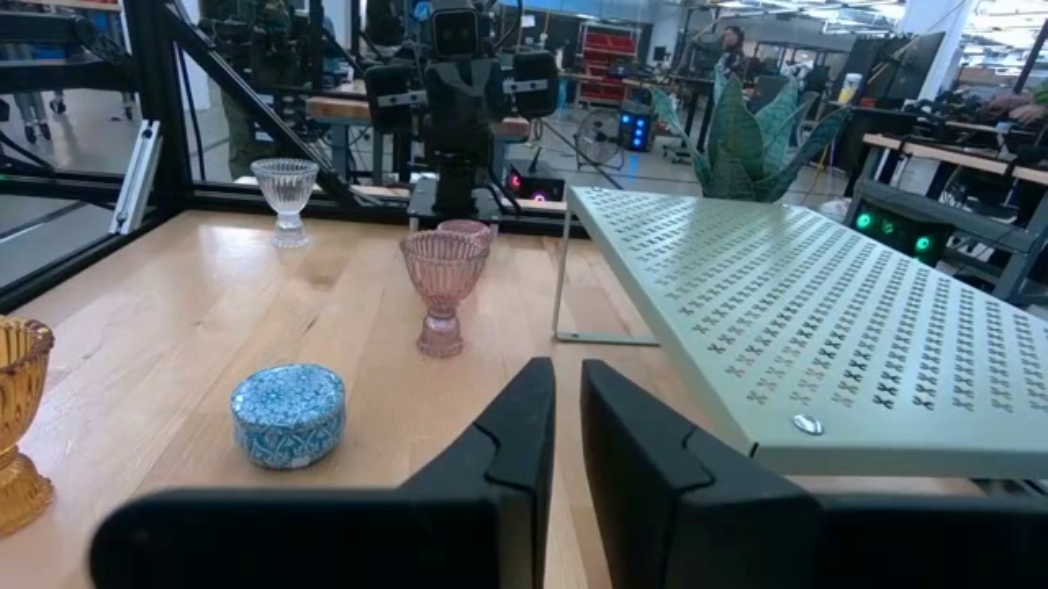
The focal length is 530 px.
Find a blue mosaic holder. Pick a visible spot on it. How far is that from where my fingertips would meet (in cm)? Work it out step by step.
Where the fingertips would meet: at (574, 384), depth ≈ 10.9 cm
Blue mosaic holder: at (289, 400), depth ≈ 29.1 cm
Forward = object depth - fingertip depth = 29.1 - 10.9 = 18.2 cm
Right of the fingertips ≈ -13.9 cm
Down from the fingertips ≈ 4.0 cm
Total distance = √(forward² + right² + down²) = √(18.2² + (-13.9)² + 4.0²) = 23.2 cm
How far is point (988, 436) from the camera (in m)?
0.174
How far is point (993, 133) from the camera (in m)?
2.818
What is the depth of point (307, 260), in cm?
56.9
